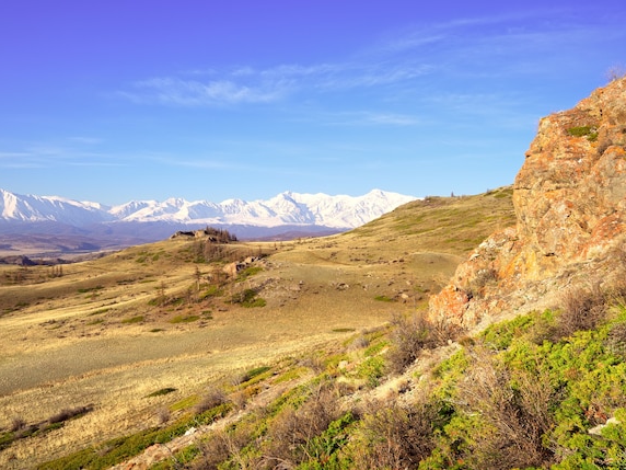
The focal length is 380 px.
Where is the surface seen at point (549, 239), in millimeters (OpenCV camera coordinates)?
(10225, 199, 16564)

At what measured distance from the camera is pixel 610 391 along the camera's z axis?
725cm

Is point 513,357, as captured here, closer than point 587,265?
Yes

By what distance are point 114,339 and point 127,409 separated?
33204mm

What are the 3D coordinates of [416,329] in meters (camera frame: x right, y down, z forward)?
(4.48, 4.10, 16.50)

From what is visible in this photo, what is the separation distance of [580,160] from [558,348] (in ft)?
40.7

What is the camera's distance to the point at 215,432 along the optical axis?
46.5 feet

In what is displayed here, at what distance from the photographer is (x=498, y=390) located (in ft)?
24.4

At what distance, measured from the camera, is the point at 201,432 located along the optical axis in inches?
636

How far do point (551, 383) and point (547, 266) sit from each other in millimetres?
9577

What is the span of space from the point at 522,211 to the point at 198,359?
35426 millimetres

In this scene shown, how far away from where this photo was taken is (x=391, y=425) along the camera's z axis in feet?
26.7

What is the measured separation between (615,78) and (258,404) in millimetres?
25521

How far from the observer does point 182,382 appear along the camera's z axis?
3207 cm

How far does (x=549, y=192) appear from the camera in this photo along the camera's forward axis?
60.2 ft

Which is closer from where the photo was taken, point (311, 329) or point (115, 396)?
point (115, 396)

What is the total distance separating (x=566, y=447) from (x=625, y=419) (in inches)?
40.5

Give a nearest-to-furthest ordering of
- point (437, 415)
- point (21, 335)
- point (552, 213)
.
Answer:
point (437, 415) < point (552, 213) < point (21, 335)

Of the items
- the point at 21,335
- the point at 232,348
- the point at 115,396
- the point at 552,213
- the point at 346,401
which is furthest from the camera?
the point at 21,335

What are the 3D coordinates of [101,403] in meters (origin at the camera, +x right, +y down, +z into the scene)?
(-16.42, 13.07, 28.71)

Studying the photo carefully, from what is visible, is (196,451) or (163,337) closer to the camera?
(196,451)

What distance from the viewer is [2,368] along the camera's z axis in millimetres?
43269

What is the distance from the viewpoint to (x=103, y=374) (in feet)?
129
